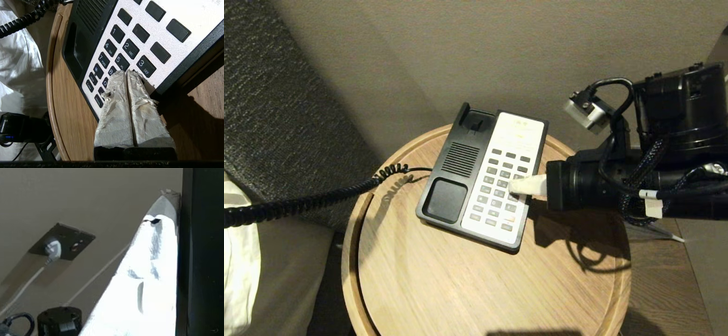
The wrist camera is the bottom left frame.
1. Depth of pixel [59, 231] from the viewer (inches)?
roughly 32.8 inches
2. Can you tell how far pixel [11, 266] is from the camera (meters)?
roughly 0.813 meters
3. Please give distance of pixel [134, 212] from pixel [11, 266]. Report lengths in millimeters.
roughly 347 millimeters
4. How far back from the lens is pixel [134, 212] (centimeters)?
roughly 100.2 centimeters
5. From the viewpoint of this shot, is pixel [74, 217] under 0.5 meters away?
no
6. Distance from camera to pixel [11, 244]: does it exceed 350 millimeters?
yes
